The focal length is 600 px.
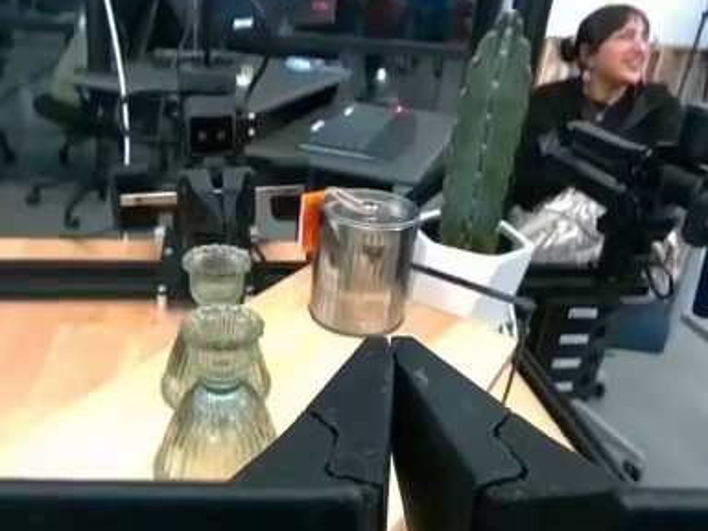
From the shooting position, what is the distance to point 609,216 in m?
0.918

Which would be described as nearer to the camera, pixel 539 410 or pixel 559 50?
pixel 539 410

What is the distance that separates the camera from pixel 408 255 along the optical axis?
44.7 centimetres

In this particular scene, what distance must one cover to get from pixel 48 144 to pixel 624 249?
3.180m

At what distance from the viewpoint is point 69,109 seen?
2.884 m

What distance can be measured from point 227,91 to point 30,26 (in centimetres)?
316.5

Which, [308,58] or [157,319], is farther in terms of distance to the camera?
[308,58]

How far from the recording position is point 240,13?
49.60 inches

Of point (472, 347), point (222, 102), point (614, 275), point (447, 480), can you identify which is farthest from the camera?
point (614, 275)

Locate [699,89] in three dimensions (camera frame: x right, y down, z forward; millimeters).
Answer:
(2042, -1043, 3576)

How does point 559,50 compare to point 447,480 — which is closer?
point 447,480

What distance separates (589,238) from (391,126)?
522 millimetres

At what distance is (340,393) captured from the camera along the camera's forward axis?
0.080 metres

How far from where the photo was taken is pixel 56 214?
2.805 meters

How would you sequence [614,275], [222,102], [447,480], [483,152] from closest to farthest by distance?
[447,480], [222,102], [483,152], [614,275]

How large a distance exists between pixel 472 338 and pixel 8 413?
0.417 metres

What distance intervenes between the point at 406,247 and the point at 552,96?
64.98 inches

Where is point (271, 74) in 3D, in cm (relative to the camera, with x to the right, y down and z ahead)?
(-21.0, -48.6, 150.5)

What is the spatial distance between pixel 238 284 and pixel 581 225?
1.154 metres

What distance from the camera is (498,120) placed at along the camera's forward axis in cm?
62.0

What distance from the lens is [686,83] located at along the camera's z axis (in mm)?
3577

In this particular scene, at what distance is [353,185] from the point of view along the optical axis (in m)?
1.134

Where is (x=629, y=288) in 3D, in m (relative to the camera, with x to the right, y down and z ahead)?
(0.419, 0.035, 0.925)
